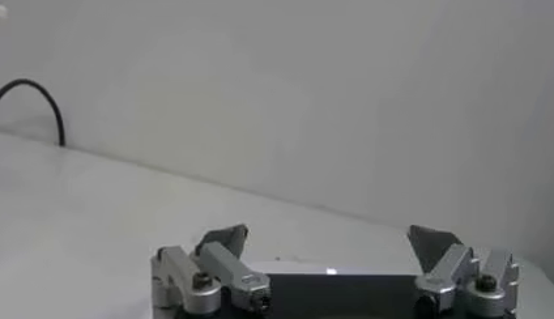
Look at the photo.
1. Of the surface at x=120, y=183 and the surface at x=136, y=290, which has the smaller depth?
The surface at x=136, y=290
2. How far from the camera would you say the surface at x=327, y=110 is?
524 millimeters
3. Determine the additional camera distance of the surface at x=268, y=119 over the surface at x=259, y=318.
400 millimeters
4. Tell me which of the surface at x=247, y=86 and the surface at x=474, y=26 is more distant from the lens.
The surface at x=247, y=86
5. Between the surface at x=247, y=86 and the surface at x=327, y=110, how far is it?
104 millimeters
